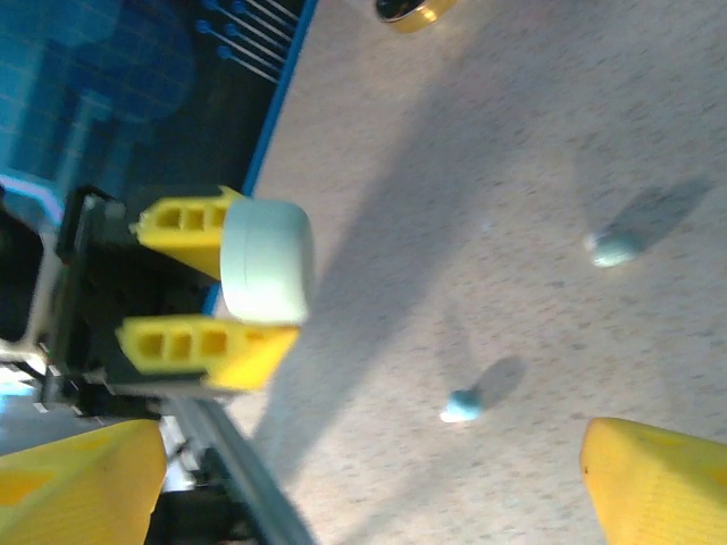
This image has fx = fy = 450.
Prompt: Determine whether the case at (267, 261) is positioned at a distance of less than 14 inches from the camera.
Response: yes

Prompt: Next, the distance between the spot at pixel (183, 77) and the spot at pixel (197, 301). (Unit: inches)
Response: 22.0 inches

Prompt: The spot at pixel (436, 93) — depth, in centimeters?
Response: 39.4 centimeters

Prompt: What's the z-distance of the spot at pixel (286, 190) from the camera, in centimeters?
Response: 59.0 centimeters

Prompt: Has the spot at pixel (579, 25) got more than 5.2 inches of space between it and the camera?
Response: yes

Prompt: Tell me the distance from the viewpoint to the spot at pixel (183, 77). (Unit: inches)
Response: 25.9 inches

